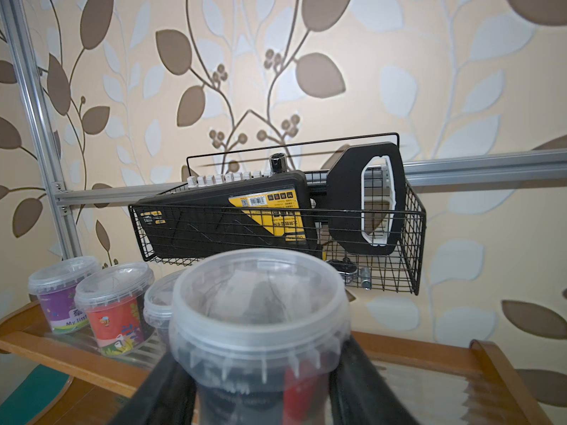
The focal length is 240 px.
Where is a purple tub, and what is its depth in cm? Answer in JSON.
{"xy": [62, 312], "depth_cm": 27.1}
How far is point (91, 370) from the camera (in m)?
0.216
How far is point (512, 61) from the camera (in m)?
0.285
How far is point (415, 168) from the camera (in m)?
0.335
